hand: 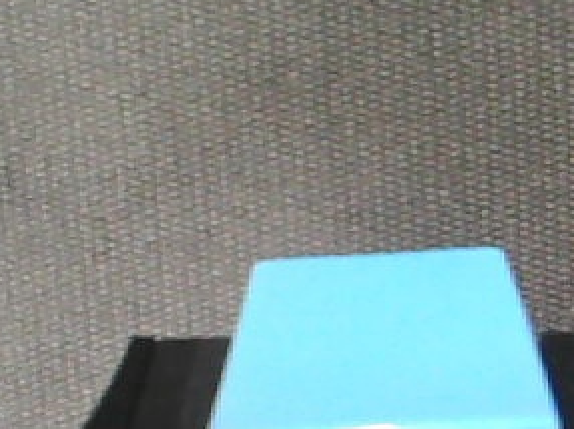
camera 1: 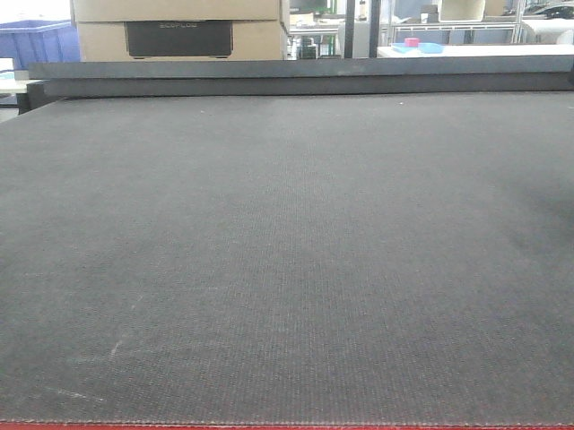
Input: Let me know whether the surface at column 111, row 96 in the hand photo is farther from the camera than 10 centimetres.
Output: yep
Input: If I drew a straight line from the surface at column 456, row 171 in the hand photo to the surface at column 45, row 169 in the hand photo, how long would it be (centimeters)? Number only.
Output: 7.6
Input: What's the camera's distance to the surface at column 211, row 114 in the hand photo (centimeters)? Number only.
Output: 18.5
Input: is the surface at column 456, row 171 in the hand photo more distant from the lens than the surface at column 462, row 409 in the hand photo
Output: yep
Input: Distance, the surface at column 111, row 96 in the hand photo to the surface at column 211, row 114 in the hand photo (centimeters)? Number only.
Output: 1.9
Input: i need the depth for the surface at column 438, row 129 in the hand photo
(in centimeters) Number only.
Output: 18.0
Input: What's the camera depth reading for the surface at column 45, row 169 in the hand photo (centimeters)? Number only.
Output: 19.1
